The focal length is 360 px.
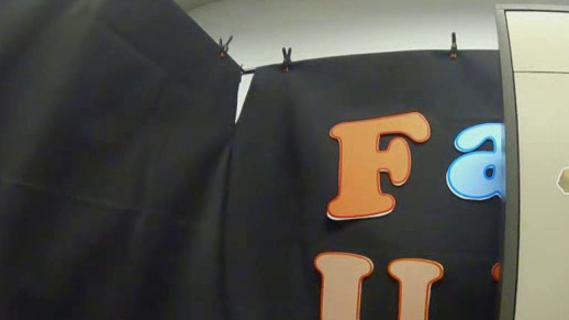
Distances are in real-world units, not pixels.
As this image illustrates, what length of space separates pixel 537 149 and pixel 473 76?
2.180ft

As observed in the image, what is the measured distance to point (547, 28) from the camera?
0.389 m

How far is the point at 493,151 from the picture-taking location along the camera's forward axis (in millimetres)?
759

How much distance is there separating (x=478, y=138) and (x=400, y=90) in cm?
28.7

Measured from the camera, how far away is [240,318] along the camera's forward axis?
2.734 feet

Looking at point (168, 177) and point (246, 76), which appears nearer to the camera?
point (168, 177)

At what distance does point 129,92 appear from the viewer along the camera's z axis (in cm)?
72.0

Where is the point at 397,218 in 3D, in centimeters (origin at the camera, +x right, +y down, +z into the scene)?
(27.1, 16.0, 80.7)

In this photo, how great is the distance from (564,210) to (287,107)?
0.904 metres

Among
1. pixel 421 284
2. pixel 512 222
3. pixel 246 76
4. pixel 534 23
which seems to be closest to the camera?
pixel 512 222

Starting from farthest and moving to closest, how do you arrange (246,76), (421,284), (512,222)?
(246,76), (421,284), (512,222)

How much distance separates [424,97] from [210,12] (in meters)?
2.107

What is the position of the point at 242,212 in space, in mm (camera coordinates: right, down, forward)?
(-118, 156, 941)

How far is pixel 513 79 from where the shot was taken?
384 mm

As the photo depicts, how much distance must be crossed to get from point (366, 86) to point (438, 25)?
0.920 meters

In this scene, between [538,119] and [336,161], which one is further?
[336,161]

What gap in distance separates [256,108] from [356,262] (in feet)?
1.995

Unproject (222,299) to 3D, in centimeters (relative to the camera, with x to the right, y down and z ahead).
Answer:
(-18.2, 38.9, 83.6)

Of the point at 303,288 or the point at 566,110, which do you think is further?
the point at 303,288

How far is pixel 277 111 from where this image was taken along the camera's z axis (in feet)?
3.599

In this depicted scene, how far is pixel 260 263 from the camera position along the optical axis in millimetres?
890

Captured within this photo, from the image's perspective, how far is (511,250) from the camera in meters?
0.306

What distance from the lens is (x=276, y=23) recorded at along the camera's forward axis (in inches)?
78.51
